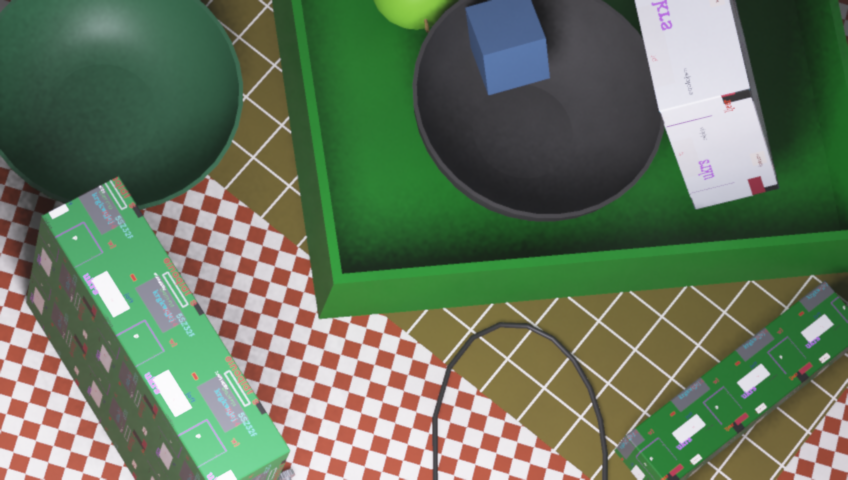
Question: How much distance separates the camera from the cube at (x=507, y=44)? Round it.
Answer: It's about 2.4 meters away.

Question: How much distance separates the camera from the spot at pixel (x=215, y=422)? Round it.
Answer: It's about 2.2 meters away.

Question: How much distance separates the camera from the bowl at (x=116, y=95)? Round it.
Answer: It's about 2.4 meters away.

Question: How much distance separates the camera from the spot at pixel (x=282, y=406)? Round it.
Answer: It's about 2.4 meters away.

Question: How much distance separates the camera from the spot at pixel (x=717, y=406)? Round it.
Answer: It's about 2.4 meters away.

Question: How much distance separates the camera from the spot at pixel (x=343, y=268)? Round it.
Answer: It's about 2.4 meters away.

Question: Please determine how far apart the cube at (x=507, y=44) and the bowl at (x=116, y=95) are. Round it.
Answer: My estimate is 0.3 meters.

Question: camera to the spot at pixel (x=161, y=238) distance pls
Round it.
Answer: 2.4 meters or so.

